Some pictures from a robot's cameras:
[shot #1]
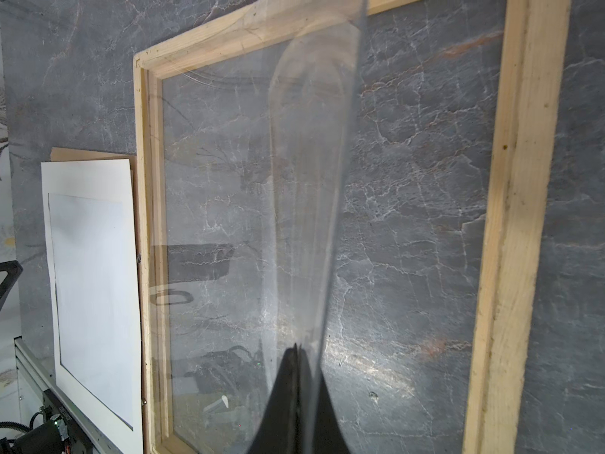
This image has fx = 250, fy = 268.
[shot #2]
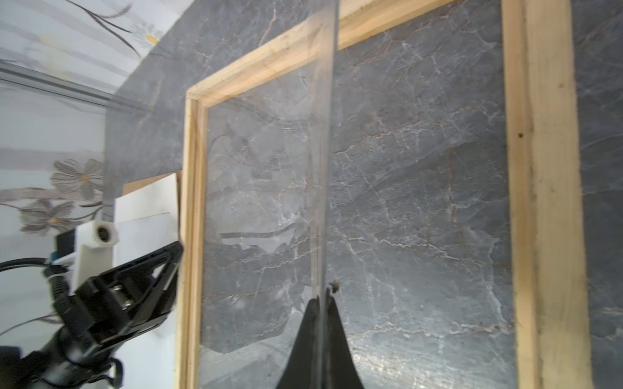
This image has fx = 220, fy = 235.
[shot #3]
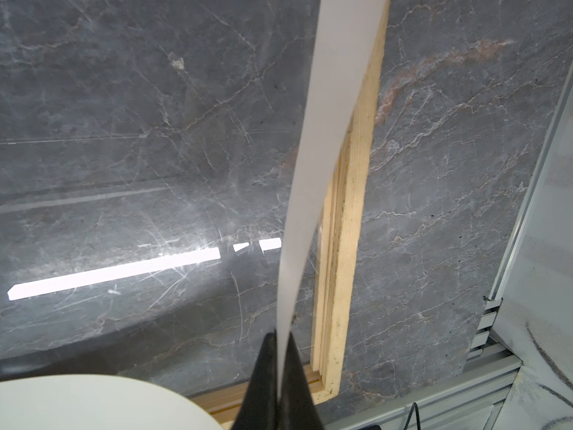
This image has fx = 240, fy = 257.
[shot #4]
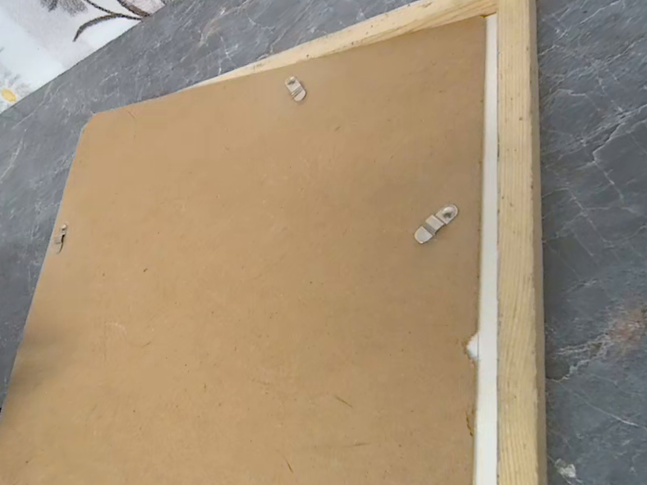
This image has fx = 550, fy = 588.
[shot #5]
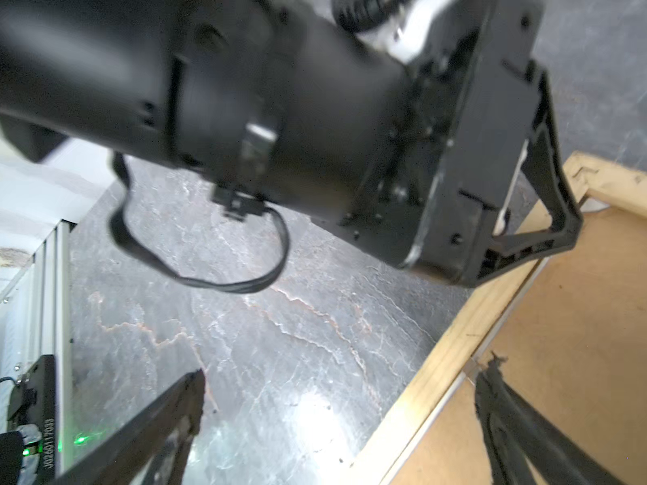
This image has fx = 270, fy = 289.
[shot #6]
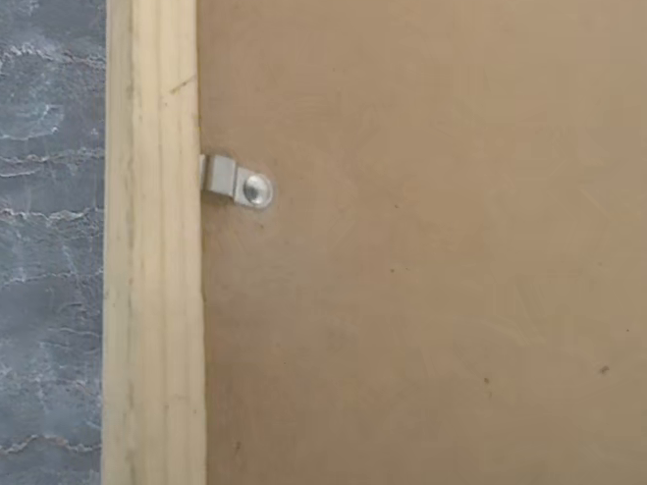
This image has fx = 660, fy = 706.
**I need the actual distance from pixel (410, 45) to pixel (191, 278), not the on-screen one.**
9.0 cm.

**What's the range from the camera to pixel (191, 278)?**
12.3 cm.

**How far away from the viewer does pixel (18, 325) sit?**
21.7 cm.

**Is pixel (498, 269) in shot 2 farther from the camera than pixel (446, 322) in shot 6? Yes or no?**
No.

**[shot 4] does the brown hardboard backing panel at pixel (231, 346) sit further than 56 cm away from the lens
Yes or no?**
No.

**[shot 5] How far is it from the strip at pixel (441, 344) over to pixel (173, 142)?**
13.8 cm.

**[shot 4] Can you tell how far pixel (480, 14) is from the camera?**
33.3 cm.

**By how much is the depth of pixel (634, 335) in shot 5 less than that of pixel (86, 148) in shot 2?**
47.1 cm.

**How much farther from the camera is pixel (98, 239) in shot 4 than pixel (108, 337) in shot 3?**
25.4 cm.

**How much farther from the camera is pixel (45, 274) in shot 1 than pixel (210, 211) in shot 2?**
22.5 cm.

